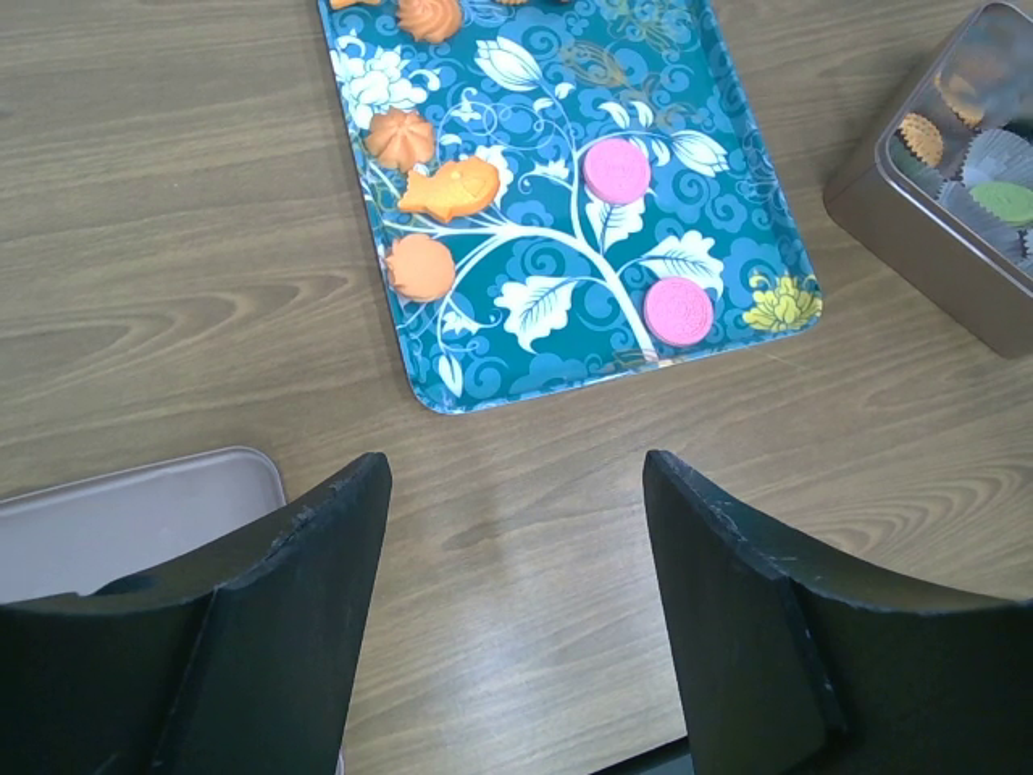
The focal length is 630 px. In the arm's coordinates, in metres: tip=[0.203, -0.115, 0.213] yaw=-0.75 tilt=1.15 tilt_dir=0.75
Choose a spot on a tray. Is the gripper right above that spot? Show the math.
Tray: pixel (539, 79)
Spot straight below the gripper: (461, 519)
Gap right in the image ≈ 0.047 m
Gap up in the image ≈ 0.284 m
Image right, in the arm's axes = (cos(yaw), sin(yaw)) = (cos(-0.75), sin(-0.75)) = (0.732, -0.682)
Image up, in the arm's axes = (-sin(yaw), cos(yaw)) = (0.682, 0.732)
Move = gap right × image right + gap up × image up = 0.047 × (0.732, -0.682) + 0.284 × (0.682, 0.732) = (0.228, 0.176) m
Target = tip + move = (0.203, -0.115) + (0.228, 0.176) = (0.431, 0.061) m
Distance to move = √(0.228² + 0.176²) = 0.288 m
Lined up (within 0.02 m)? 0.288 ≥ 0.02, so no
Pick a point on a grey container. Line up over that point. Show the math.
Grey container: pixel (898, 222)
Spot straight below the gripper: (461, 519)
Gap right in the image ≈ 0.275 m
Gap up in the image ≈ 0.185 m
Image right, in the arm's axes = (cos(yaw), sin(yaw)) = (cos(-0.75), sin(-0.75)) = (0.732, -0.682)
Image up, in the arm's axes = (-sin(yaw), cos(yaw)) = (0.682, 0.732)
Move = gap right × image right + gap up × image up = 0.275 × (0.732, -0.682) + 0.185 × (0.682, 0.732) = (0.327, -0.052) m
Target = tip + move = (0.203, -0.115) + (0.327, -0.052) = (0.530, -0.167) m
Distance to move = √(0.327² + (-0.052)²) = 0.331 m
Lined up to begin with (within 0.02 m)? 0.331 ≥ 0.02, so no
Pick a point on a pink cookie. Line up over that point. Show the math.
Pink cookie: pixel (615, 168)
Spot straight below the gripper: (461, 519)
Gap right in the image ≈ 0.095 m
Gap up in the image ≈ 0.221 m
Image right, in the arm's axes = (cos(yaw), sin(yaw)) = (cos(-0.75), sin(-0.75)) = (0.732, -0.682)
Image up, in the arm's axes = (-sin(yaw), cos(yaw)) = (0.682, 0.732)
Move = gap right × image right + gap up × image up = 0.095 × (0.732, -0.682) + 0.221 × (0.682, 0.732) = (0.220, 0.097) m
Target = tip + move = (0.203, -0.115) + (0.220, 0.097) = (0.423, -0.018) m
Distance to move = √(0.220² + 0.097²) = 0.240 m
Lined up to begin with (within 0.02 m)? 0.240 ≥ 0.02, so no
